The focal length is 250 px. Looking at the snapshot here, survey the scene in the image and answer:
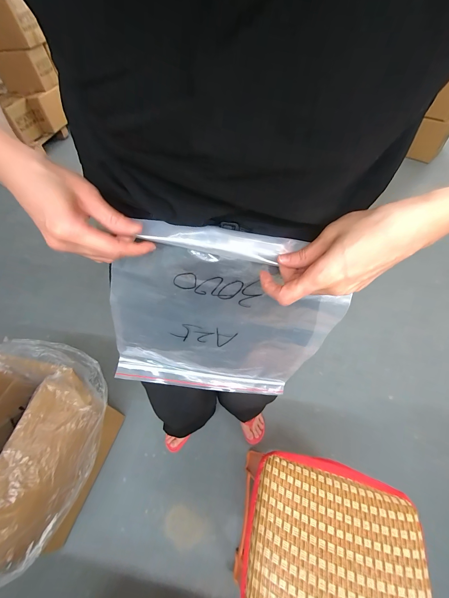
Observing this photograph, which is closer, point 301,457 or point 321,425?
point 301,457

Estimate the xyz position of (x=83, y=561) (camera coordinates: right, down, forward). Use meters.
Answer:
(-0.479, 0.896, 0.844)

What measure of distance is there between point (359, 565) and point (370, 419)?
790 millimetres

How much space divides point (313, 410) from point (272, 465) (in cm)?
60.2

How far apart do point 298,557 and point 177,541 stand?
2.028ft

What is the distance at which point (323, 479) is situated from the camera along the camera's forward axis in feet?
1.607

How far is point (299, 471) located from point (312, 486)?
0.031 m

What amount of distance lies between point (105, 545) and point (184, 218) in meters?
1.179

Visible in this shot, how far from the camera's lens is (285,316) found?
0.309 metres

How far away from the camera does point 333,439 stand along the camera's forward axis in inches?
37.92

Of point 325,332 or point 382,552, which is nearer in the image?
point 325,332

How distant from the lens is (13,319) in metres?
1.488

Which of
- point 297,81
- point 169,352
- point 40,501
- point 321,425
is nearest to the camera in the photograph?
point 297,81

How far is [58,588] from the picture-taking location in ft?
2.628

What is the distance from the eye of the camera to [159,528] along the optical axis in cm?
85.0

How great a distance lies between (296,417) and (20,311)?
167.6 centimetres

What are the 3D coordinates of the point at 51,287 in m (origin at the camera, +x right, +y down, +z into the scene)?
(-1.121, -0.077, 1.604)

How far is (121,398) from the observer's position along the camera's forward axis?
1.101m

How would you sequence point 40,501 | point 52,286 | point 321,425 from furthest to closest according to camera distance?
1. point 52,286
2. point 321,425
3. point 40,501

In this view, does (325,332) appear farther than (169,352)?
No

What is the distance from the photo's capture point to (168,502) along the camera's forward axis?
0.884 metres

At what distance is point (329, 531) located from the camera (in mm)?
440

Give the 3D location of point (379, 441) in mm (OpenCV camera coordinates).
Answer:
(632, 583, 1009)
